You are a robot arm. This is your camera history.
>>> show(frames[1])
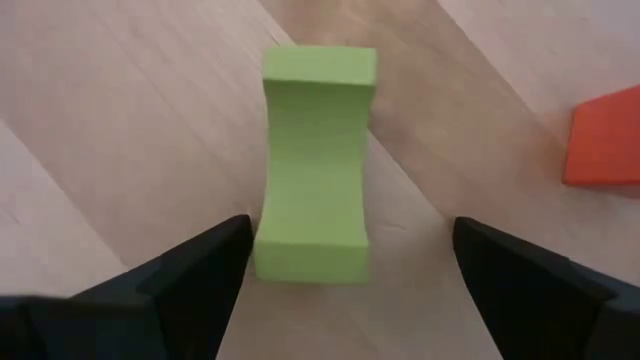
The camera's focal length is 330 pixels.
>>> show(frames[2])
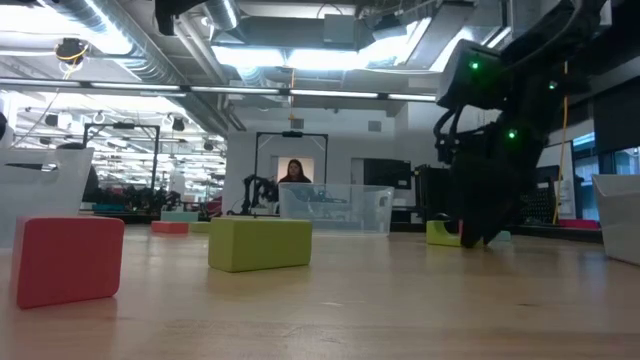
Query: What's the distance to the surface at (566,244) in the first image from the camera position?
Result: ~10.4 cm
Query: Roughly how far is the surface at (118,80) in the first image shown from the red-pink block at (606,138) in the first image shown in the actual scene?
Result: ~15.6 cm
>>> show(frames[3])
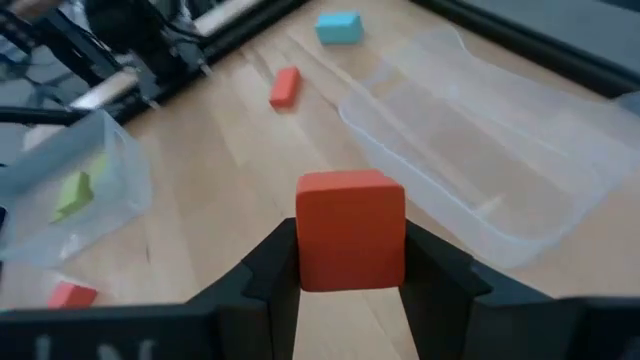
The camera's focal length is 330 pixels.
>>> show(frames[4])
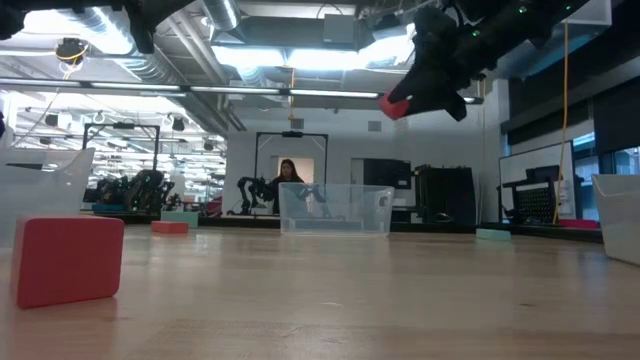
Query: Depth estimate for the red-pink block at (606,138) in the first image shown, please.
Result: ~9.6 cm
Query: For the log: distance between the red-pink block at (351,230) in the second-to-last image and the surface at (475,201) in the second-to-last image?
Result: ~23.6 cm
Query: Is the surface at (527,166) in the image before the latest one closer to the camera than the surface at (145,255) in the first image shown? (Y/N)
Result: N
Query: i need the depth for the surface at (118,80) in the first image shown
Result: ~10.5 cm
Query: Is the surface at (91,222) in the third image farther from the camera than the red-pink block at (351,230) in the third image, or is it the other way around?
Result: The surface at (91,222) in the third image
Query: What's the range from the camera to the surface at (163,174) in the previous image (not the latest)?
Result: ~44.6 cm
